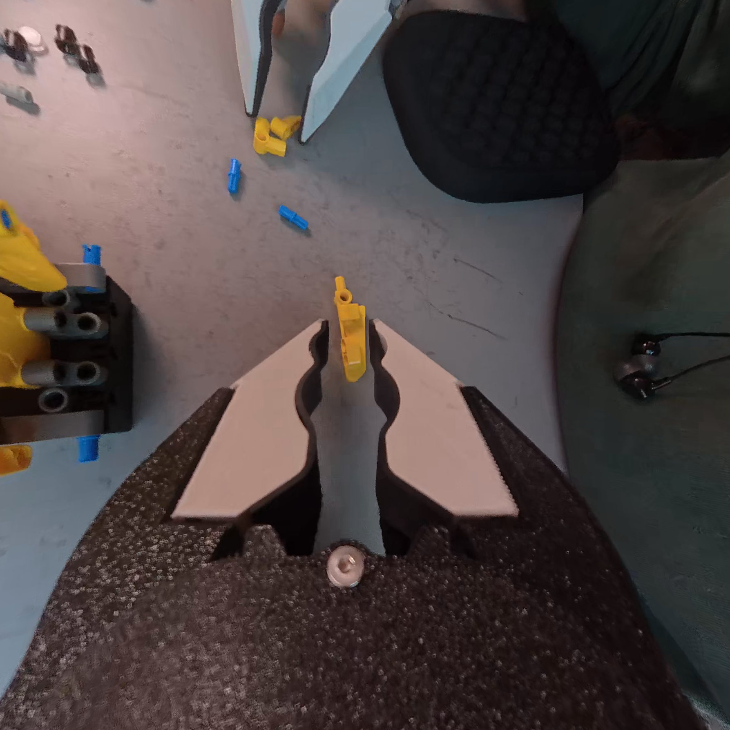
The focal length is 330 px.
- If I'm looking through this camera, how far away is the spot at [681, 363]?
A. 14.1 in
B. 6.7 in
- B
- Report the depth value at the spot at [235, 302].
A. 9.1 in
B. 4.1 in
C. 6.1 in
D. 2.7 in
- C
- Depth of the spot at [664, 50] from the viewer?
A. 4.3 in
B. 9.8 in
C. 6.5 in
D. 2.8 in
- B
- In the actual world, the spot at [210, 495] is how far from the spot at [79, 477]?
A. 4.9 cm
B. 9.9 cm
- B
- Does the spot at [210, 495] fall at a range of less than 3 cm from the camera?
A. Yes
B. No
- B
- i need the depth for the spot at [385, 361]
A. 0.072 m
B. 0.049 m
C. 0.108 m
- C
